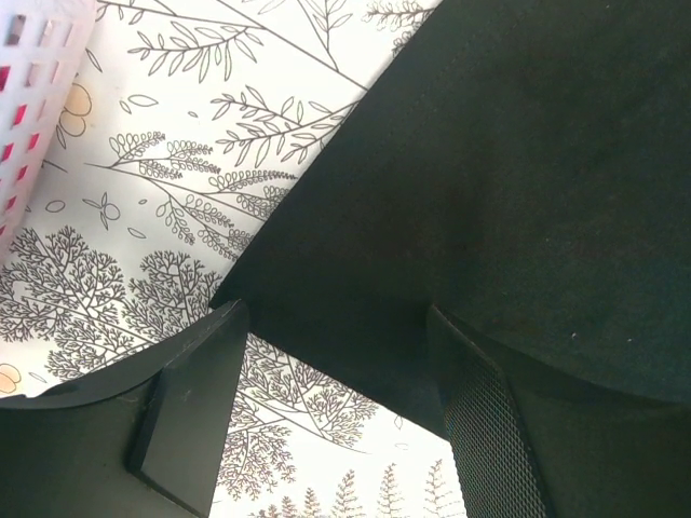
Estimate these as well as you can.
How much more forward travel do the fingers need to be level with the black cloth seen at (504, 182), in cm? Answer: Approx. 2.4cm
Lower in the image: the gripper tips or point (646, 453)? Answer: Point (646, 453)
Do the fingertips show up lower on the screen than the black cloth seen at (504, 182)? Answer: Yes
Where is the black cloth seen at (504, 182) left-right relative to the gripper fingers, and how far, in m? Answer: Right 0.055m
